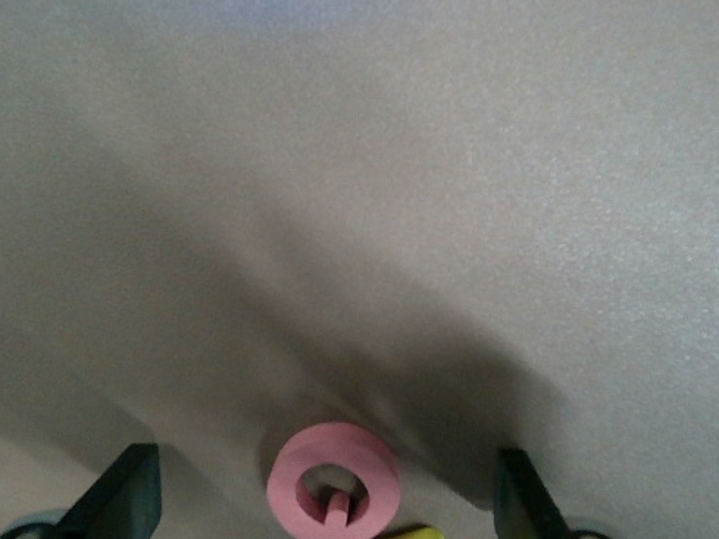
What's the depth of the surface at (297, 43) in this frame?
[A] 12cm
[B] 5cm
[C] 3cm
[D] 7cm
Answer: [A] 12cm
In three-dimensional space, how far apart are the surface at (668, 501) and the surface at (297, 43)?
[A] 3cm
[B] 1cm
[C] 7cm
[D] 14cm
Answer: [D] 14cm
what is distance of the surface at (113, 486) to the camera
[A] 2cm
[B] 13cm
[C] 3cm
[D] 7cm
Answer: [B] 13cm
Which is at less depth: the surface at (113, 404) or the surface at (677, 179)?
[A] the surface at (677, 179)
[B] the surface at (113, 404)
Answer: [A] the surface at (677, 179)
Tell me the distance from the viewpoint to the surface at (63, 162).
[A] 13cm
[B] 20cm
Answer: [A] 13cm
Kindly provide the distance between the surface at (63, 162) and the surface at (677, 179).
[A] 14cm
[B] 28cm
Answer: [A] 14cm
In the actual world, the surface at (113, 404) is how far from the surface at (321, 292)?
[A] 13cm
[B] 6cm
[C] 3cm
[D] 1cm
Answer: [B] 6cm
